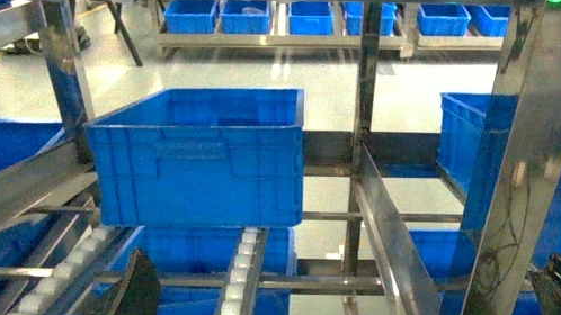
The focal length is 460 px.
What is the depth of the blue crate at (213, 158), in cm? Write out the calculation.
True span ≈ 30.7 cm
Edge pixels: (95, 158), (302, 158)
Apparent span = 302 - 95 = 207 px
Distance = focal length · true span / apparent span = 460 · 30.7 / 207 = 68.2 cm
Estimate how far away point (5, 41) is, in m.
0.831
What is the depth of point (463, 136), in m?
0.930
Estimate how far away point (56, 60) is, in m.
0.961
